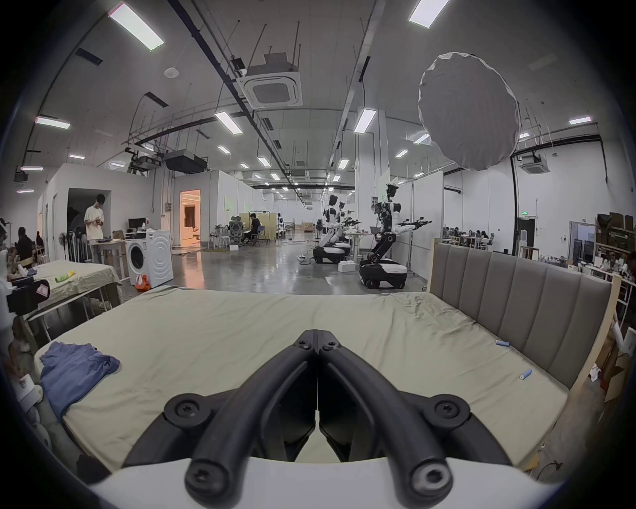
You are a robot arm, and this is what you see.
[request] Tell me the distance from the camera to point (409, 137). Reply in plain English.
[reply] Its depth is about 640 cm.
[request] Compute the depth of point (198, 178) in camera coordinates. Reply in plain English.
[reply] 625 cm, roughly.
[request] I'd like the distance from the camera to point (444, 353). Reply in plain English.
[reply] 51 cm from the camera.
[request] Which is the closer of the two, point (246, 262) or point (200, 376)? Reply in plain English.
[reply] That would be point (200, 376).
[request] What's the depth of point (382, 267) in this frame? Reply in plain English.
[reply] I'd estimate 254 cm.
